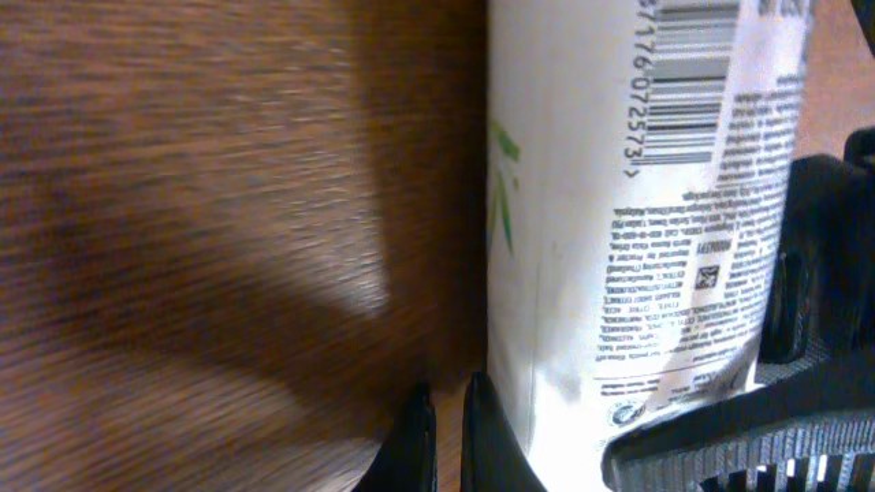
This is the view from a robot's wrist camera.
the printed barcode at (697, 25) offset from fingertips: 3.9 cm right; 7.3 cm up; 0.1 cm forward
